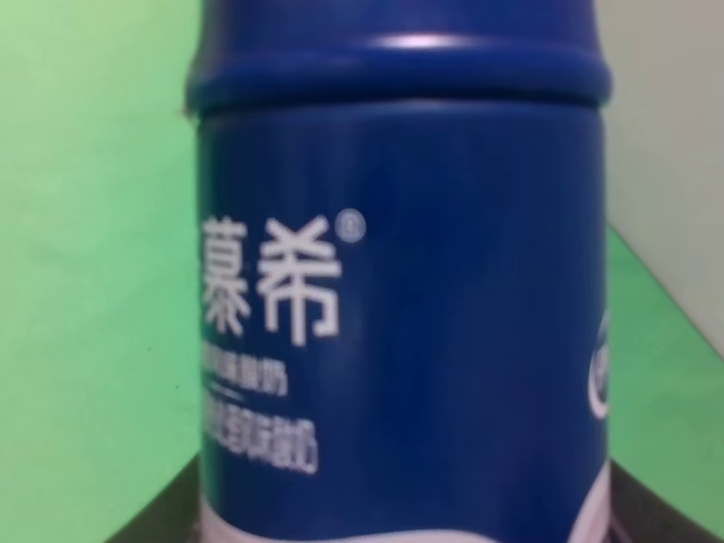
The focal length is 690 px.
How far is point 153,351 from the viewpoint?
38.9 centimetres

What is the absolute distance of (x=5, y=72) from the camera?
46.2 cm

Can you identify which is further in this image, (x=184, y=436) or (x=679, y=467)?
(x=679, y=467)

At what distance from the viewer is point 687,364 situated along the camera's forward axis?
0.486 metres

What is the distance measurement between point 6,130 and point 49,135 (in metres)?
0.025

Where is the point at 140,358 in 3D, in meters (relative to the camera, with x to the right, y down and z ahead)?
(-0.124, 0.047, 0.385)

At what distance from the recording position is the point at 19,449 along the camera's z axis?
34.5 cm

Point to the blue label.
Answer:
(396, 284)

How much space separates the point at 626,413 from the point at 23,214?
0.396 m

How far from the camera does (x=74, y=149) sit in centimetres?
44.7

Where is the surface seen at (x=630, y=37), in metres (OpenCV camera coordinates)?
(0.169, -0.149, 0.441)

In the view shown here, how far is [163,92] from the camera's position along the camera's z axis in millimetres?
494

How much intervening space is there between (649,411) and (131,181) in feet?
1.215

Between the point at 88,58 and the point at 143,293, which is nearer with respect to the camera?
the point at 143,293

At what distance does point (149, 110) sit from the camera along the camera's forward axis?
18.97 inches

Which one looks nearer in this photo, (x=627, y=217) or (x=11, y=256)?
(x=11, y=256)

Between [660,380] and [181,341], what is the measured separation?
1.043 ft

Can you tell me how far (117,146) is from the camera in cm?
45.8
